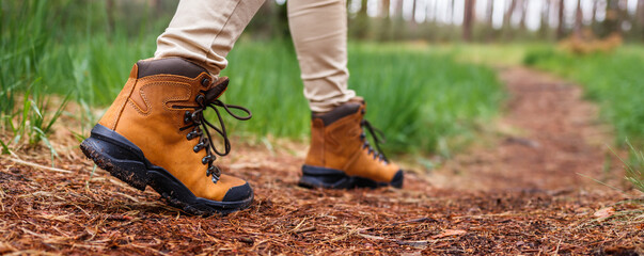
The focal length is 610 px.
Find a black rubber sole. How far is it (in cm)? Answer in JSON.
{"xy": [151, 174], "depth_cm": 97.7}
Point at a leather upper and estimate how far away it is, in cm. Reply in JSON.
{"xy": [165, 121], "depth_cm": 98.4}
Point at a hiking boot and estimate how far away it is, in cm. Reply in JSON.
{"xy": [170, 137], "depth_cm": 99.3}
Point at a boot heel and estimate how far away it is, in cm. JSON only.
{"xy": [116, 157], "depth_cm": 93.4}
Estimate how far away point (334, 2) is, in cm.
120.6
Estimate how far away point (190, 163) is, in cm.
101.7
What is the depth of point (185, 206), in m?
1.003
